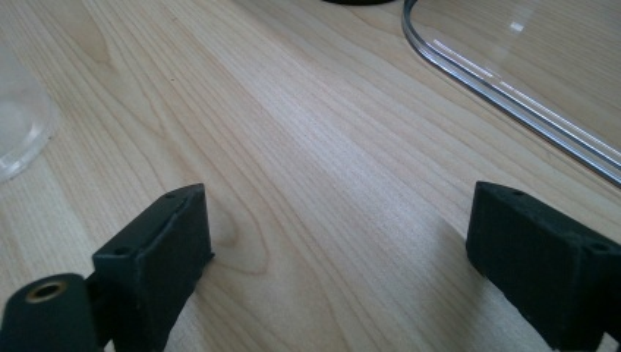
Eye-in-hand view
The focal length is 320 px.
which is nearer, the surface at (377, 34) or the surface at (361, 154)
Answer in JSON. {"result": "surface at (361, 154)"}
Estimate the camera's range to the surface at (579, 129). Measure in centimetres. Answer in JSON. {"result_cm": 12.2}
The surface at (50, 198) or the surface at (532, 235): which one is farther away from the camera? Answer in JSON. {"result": "surface at (50, 198)"}
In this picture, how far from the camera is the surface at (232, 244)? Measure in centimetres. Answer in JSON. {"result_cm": 10.3}
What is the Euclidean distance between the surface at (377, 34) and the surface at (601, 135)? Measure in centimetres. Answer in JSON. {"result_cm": 9.9}
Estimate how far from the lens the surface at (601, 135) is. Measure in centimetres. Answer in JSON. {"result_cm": 12.0}
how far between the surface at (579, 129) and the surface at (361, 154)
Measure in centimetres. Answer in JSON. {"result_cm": 8.6}
